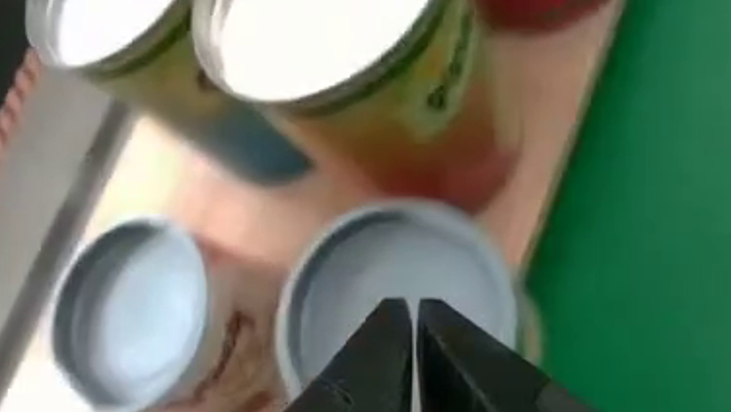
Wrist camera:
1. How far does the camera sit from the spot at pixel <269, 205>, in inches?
9.9 inches
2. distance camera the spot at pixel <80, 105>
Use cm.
164.3 centimeters
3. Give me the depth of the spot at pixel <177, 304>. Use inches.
7.8 inches
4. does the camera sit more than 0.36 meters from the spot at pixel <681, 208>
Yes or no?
No
